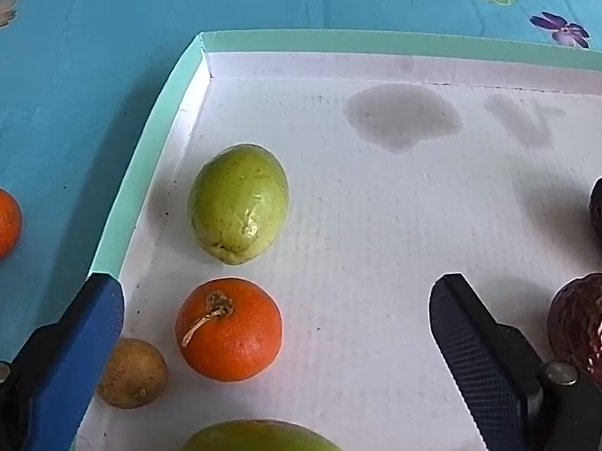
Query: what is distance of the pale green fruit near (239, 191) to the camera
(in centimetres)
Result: The depth is 16.4 centimeters.
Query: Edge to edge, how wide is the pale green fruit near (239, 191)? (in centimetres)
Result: I'd say 4.2 centimeters.
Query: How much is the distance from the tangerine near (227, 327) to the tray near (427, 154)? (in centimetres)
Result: ~12.9 centimeters
